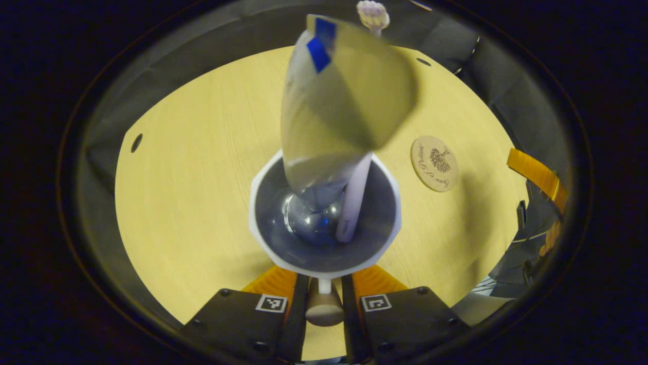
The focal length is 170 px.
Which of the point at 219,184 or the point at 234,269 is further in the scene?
the point at 219,184

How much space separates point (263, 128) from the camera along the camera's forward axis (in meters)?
0.21

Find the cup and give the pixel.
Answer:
[321,219]

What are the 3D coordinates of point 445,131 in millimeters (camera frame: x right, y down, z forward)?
(237, -113, 237)

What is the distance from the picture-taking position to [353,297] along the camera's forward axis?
68mm

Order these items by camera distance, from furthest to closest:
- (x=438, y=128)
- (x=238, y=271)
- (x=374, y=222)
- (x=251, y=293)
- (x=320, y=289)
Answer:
(x=438, y=128), (x=238, y=271), (x=374, y=222), (x=320, y=289), (x=251, y=293)

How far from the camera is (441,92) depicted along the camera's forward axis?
279mm

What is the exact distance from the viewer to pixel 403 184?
203 mm

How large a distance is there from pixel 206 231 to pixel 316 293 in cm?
17.5

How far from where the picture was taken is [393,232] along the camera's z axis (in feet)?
0.28

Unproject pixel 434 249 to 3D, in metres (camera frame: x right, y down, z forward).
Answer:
(0.162, 0.110, 0.178)

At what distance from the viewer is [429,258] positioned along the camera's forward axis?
0.17 metres

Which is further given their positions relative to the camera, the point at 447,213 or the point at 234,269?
the point at 447,213

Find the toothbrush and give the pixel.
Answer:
[356, 198]

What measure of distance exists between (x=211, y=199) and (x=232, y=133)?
11.4 centimetres

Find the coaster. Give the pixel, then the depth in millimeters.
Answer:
[434, 163], 211 millimeters

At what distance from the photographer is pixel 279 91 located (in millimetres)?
239

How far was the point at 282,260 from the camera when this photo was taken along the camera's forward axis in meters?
0.07

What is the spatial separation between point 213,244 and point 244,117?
0.22m

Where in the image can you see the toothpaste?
(335, 111)

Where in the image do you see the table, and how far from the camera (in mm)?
(191, 166), 191 mm

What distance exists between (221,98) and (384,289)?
0.39m
